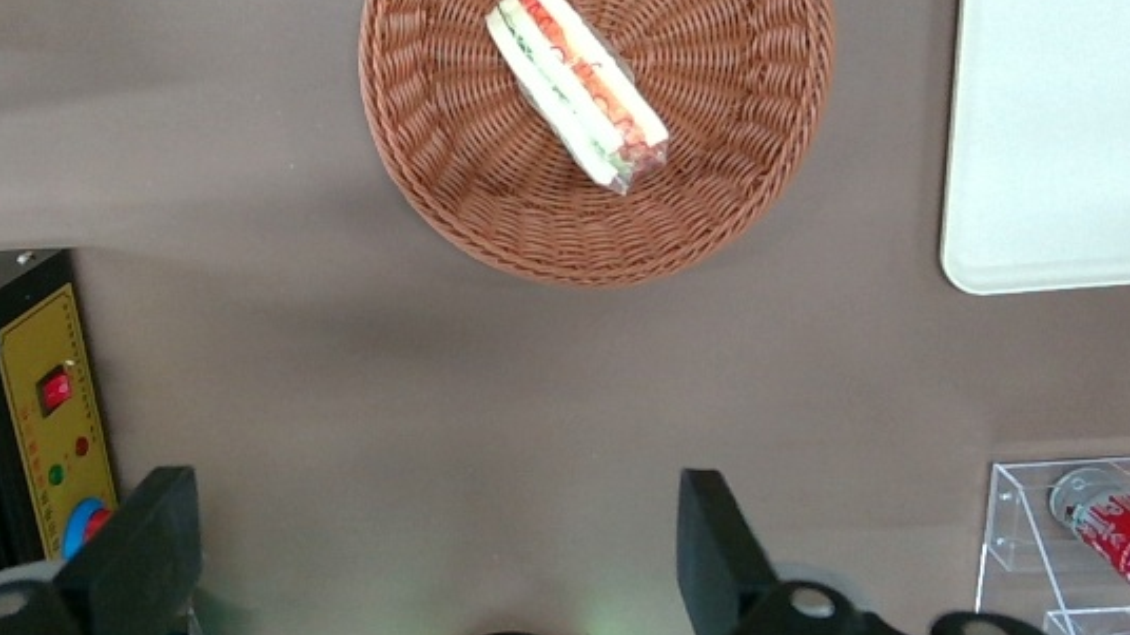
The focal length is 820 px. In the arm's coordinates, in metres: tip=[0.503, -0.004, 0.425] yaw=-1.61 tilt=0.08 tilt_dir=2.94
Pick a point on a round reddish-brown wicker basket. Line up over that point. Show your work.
Round reddish-brown wicker basket: at (460, 169)
Going straight down, the gripper lands at: (492, 147)
Offset right in the image ≈ -0.022 m
Offset up in the image ≈ -0.015 m
Image right, in the arm's axes = (cos(yaw), sin(yaw)) = (cos(-1.61), sin(-1.61)) = (-0.039, -0.999)
Image up, in the arm's axes = (-sin(yaw), cos(yaw)) = (0.999, -0.039)
Move = offset right × image right + offset up × image up = -0.022 × (-0.039, -0.999) + (-0.015) × (0.999, -0.039) = (-0.014, 0.023) m
New position = tip + move = (0.503, -0.004) + (-0.014, 0.023) = (0.489, 0.019) m
Length of the move = √((-0.014)² + 0.023²) = 0.027 m
Lined up before moving (within 0.02 m)? 0.027 ≥ 0.02, so no
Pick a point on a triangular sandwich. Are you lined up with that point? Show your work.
Triangular sandwich: at (578, 83)
Going straight down, the gripper lands at: (492, 147)
Offset right in the image ≈ 0.052 m
Offset up in the image ≈ 0.050 m
Image right, in the arm's axes = (cos(yaw), sin(yaw)) = (cos(-1.61), sin(-1.61)) = (-0.039, -0.999)
Image up, in the arm's axes = (-sin(yaw), cos(yaw)) = (0.999, -0.039)
Move = offset right × image right + offset up × image up = 0.052 × (-0.039, -0.999) + 0.050 × (0.999, -0.039) = (0.048, -0.054) m
New position = tip + move = (0.503, -0.004) + (0.048, -0.054) = (0.551, -0.058) m
Length of the move = √(0.048² + (-0.054)²) = 0.072 m
Lined up (within 0.02 m)? 0.072 ≥ 0.02, so no
